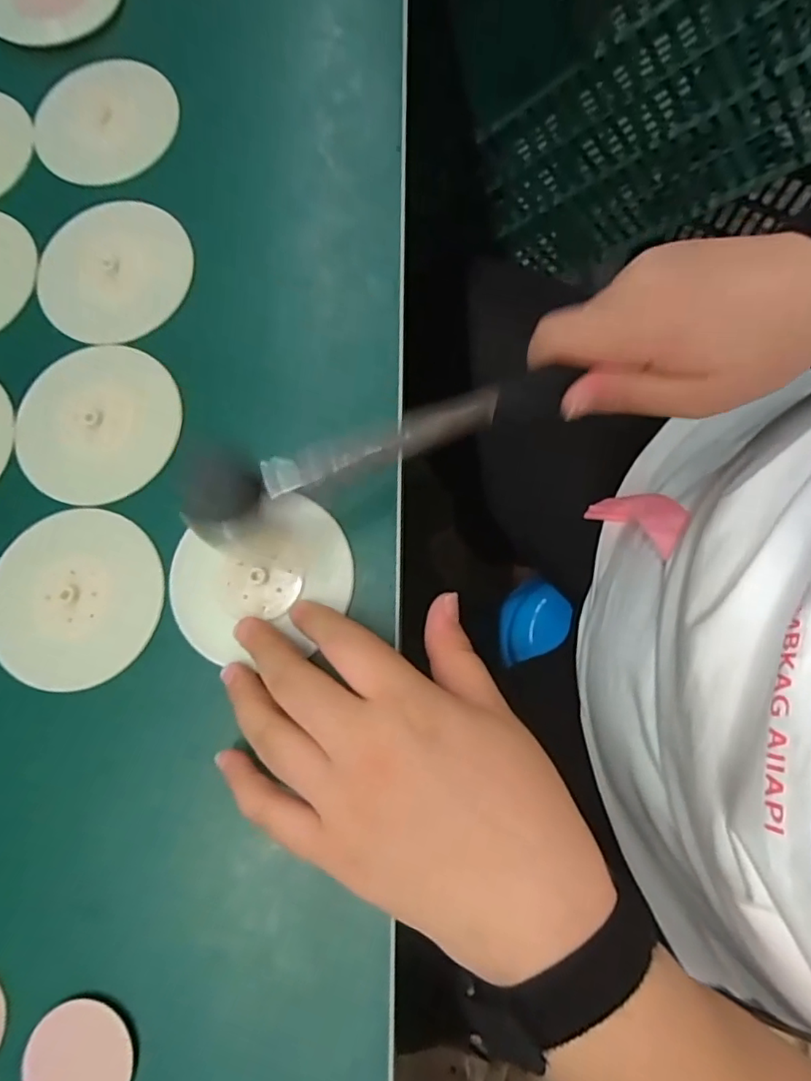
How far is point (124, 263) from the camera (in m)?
0.311
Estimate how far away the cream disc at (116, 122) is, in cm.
34.1
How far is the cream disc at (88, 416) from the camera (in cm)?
29.6
